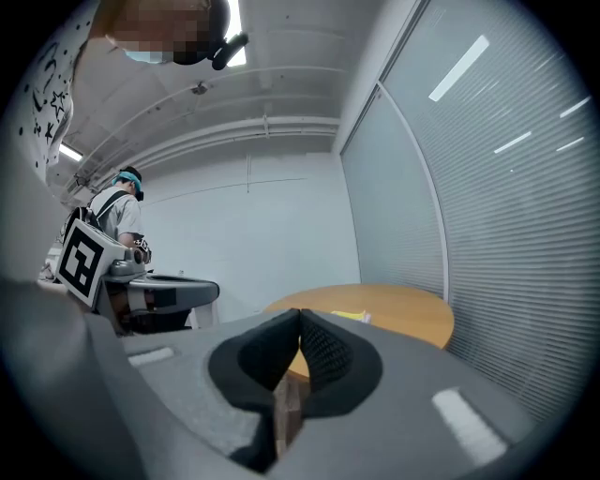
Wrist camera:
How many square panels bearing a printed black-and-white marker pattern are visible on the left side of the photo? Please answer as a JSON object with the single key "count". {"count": 1}
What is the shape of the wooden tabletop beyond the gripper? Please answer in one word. Round
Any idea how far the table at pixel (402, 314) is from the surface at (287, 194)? The surface at (287, 194) lies at a distance from the table at pixel (402, 314) of about 1.92 m.
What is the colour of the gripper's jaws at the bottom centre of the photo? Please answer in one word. Black
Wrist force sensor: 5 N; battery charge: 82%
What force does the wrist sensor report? The wrist force sensor reports 5 N.
